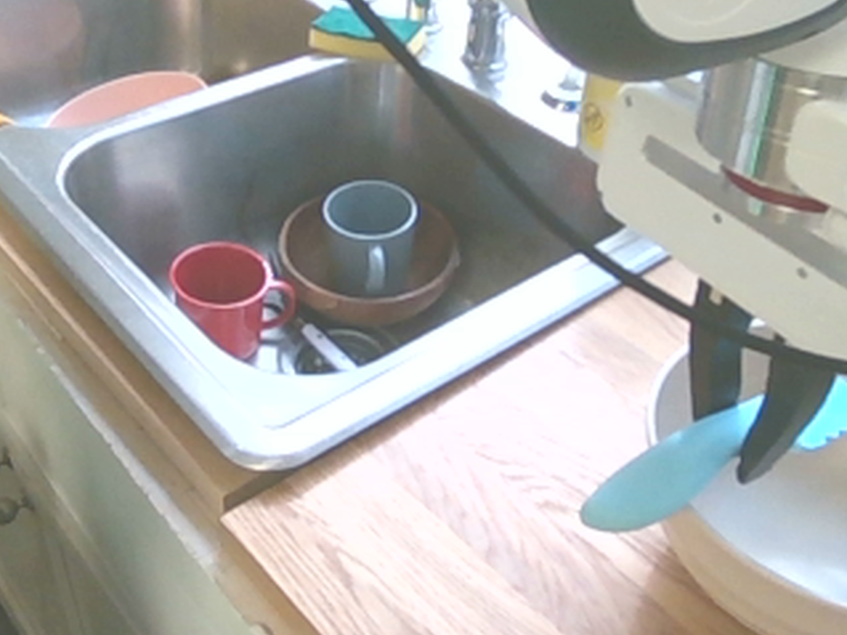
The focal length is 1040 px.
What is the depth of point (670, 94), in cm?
43.7
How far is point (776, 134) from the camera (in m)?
0.360
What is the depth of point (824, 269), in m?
0.390
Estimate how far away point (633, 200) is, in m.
0.479
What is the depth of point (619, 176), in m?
0.483
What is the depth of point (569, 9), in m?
0.296
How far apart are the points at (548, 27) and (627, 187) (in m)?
0.193
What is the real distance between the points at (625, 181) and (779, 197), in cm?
10.1
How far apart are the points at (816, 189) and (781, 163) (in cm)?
1.5
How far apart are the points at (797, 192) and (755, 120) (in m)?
0.037
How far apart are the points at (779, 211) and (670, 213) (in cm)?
6.0
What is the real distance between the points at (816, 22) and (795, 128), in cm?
5.9
